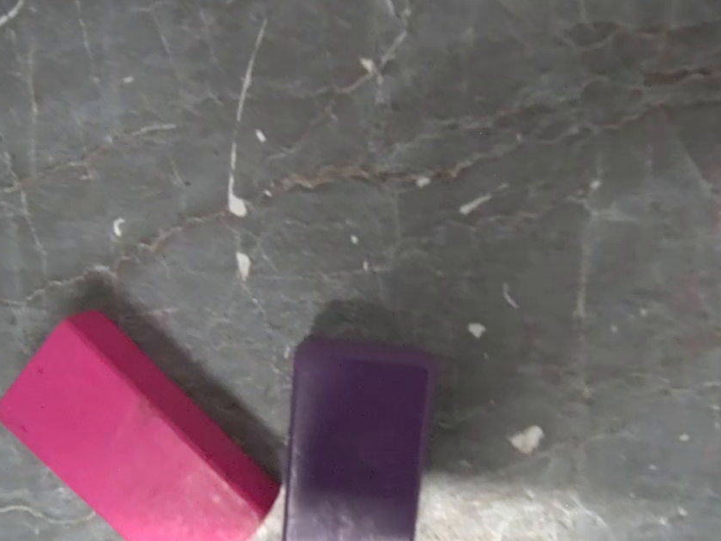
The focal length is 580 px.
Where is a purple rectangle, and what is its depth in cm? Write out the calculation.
Position in the image: (357, 482)
Edges: (285, 479), (420, 492)
Apparent span = √((420 - 285)² + (492 - 479)²) = 136 px
True span ≈ 3.0 cm
Depth = focal length × true span / apparent span = 580 × 3.0 / 136 = 12.8 cm
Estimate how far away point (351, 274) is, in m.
0.133
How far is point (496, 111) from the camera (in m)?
0.124
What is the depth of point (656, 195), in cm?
12.5
